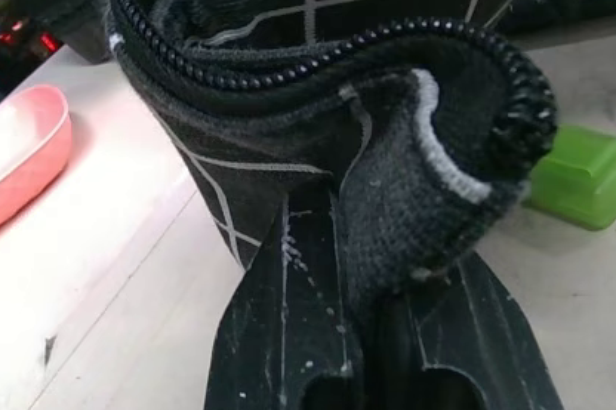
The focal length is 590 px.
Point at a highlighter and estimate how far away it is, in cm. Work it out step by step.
Position in the image: (585, 179)
Edge pixels: (572, 222), (606, 135)
Size in the image = sqrt((606 - 572)^2 + (222 - 135)^2) = 93 px
Real size ≈ 2.6 cm
Distance = focal length * real size / size in the image = 590 * 2.6 / 93 = 16.5 cm
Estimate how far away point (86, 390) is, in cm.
21.3
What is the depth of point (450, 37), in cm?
6.6
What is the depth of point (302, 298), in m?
0.064
